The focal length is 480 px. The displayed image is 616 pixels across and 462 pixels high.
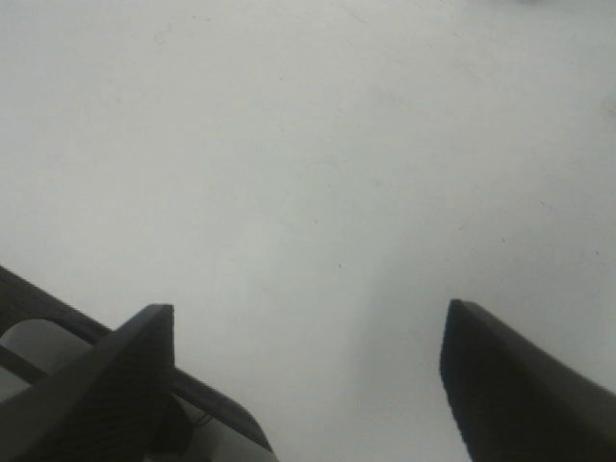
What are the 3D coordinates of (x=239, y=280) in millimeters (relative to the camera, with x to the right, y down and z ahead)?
(-46, 45, 319)

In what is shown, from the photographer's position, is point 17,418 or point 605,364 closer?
point 17,418

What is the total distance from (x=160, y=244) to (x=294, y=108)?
13.1 cm

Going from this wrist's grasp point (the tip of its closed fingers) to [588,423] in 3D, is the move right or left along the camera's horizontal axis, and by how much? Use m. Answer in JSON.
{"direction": "right", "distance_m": 0.039}

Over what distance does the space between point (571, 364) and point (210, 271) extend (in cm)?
23.1

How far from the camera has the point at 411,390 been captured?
0.297 metres

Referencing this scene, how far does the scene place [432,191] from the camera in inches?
12.37

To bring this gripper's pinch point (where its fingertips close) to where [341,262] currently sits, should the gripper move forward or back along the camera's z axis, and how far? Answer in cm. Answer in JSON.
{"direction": "forward", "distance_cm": 19.3}

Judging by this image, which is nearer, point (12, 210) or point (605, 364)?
point (605, 364)

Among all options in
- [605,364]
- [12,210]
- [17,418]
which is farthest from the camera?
[12,210]

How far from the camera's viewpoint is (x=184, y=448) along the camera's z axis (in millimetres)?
303

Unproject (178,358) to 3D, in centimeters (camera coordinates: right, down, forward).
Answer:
(-8.5, 9.6, 31.6)

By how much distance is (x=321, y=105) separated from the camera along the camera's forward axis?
331mm

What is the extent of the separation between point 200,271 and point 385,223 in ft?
0.417

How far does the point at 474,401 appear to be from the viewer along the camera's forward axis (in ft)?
0.337

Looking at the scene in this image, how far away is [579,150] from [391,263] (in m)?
0.139

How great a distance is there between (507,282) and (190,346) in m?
0.207

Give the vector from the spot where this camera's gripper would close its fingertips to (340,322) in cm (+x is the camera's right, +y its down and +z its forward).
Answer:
(2.0, 4.0, 18.8)

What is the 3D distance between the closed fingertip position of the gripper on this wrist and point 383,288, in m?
0.195

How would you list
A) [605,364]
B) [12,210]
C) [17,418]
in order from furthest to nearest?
[12,210] → [605,364] → [17,418]

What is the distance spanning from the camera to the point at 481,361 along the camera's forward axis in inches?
3.90

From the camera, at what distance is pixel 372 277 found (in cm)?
31.0

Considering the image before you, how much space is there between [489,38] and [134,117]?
0.825ft

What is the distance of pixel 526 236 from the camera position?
0.304 metres

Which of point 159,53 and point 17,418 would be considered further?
point 159,53

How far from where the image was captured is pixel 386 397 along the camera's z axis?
0.978 ft

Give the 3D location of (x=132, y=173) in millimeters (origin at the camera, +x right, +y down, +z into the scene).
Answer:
(-123, -27, 339)
